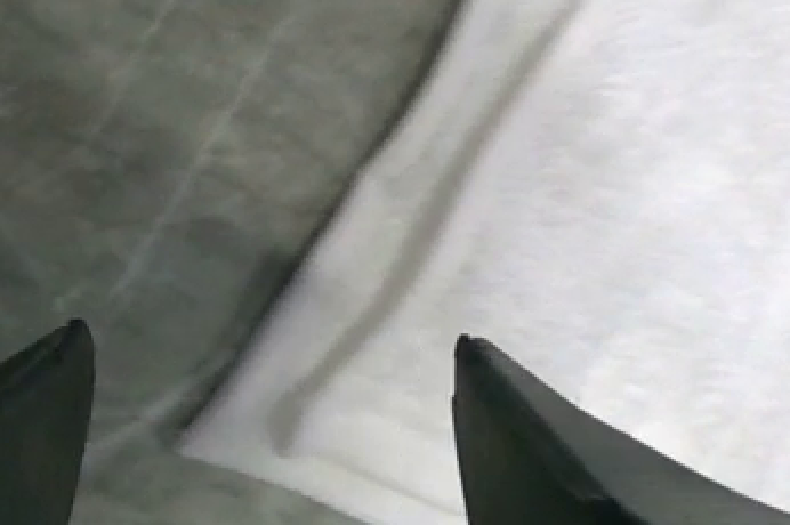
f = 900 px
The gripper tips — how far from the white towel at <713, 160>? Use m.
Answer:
Distance from the claw tips to the white towel at <713, 160> is estimated at 0.152 m.
